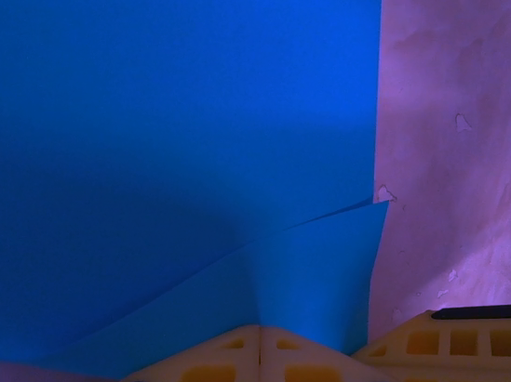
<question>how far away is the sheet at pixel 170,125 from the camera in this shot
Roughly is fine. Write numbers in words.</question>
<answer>seven centimetres</answer>
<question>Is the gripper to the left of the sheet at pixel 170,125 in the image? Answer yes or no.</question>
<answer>no</answer>
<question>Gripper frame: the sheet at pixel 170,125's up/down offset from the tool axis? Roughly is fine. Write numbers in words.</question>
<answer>up six centimetres</answer>
